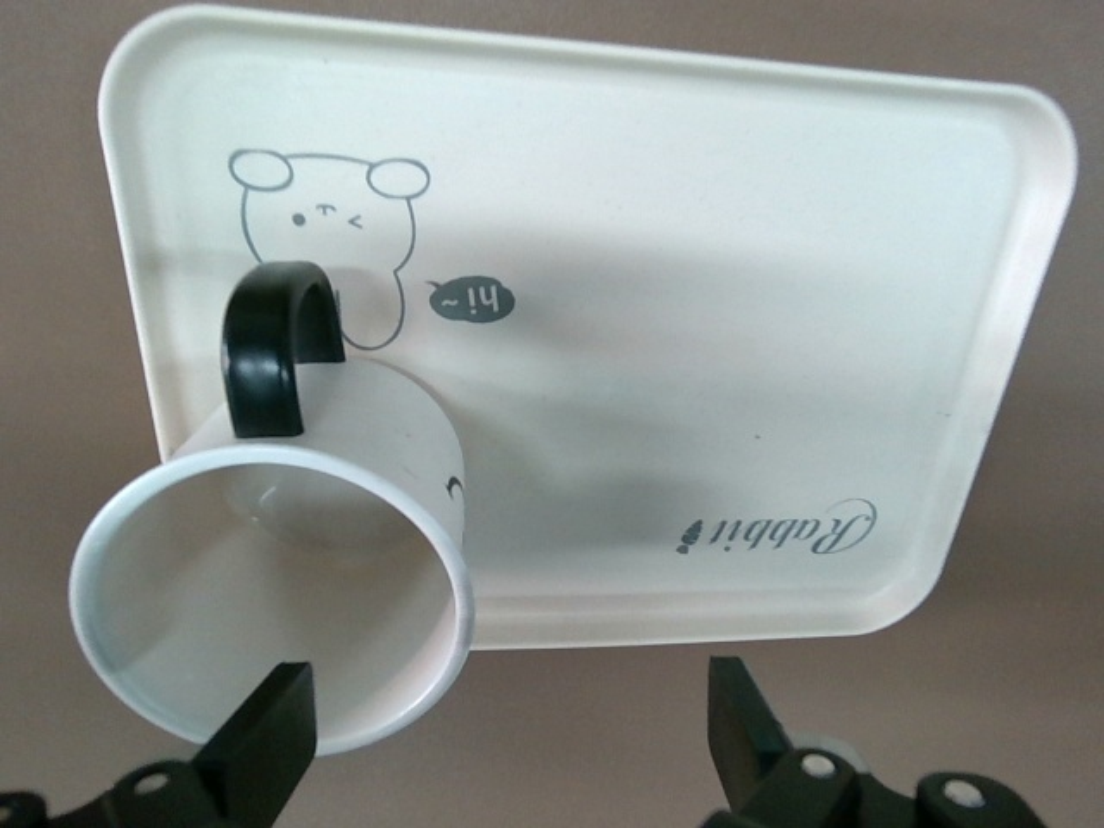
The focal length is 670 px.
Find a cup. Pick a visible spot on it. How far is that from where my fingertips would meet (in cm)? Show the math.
Where the fingertips would meet: pixel (515, 674), depth ≈ 16.4 cm
Cup: pixel (297, 533), depth ≈ 25.2 cm
Forward = object depth − fingertip depth = 25.2 − 16.4 = 8.8 cm
Right of the fingertips ≈ -8.8 cm
Down from the fingertips ≈ -2.0 cm
Straight-line distance = √(forward² + right² + down²) = √(8.8² + (-8.8)² + (-2.0)²) = 12.6 cm
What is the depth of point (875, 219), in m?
0.231
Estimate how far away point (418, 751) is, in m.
0.302
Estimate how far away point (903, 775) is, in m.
0.351
